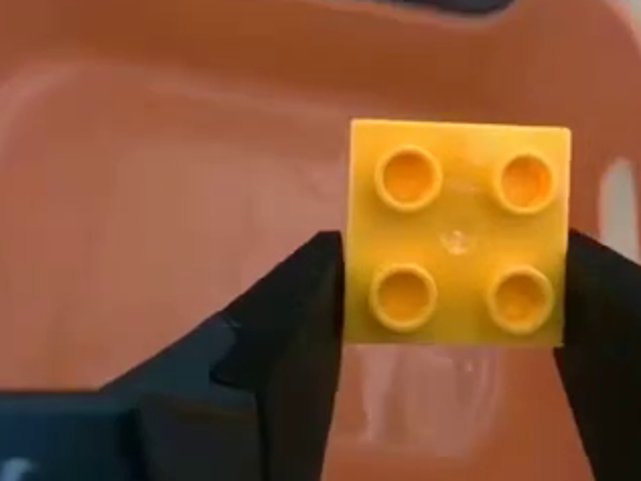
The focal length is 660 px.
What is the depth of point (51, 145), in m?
0.208
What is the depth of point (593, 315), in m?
0.082
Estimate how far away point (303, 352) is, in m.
0.074
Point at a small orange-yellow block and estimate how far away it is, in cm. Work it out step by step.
Position in the image: (459, 187)
Endpoints: (347, 230), (566, 237)
Size in pixels = sqrt((566 - 347)^2 + (237 - 230)^2) = 219 px
Physical size: about 3.1 cm
Depth = focal length * physical size / size in pixels = 660 * 3.1 / 219 = 9.3 cm
